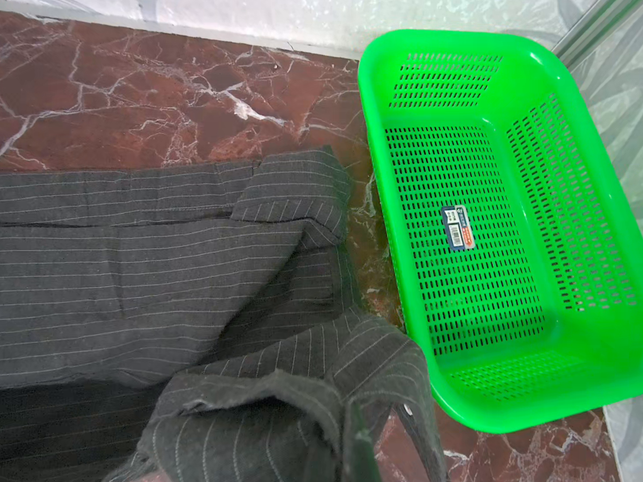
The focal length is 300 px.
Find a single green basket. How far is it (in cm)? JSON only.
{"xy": [638, 273], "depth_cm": 29.4}
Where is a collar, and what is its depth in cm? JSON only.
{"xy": [288, 196], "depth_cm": 31.6}
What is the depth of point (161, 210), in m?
0.32
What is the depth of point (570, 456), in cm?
33.4
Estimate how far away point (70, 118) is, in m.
0.34
